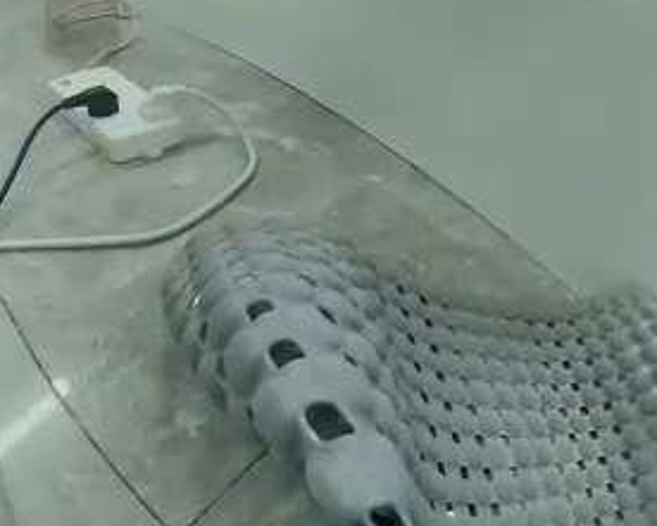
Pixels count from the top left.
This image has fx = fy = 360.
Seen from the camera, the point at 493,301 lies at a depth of 0.33 m.
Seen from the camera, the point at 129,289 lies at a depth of 0.27 m.
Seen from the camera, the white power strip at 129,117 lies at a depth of 0.40 m.
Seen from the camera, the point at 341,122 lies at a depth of 0.59 m.
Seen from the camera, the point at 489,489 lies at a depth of 0.16 m.
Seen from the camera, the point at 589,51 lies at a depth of 0.34 m.
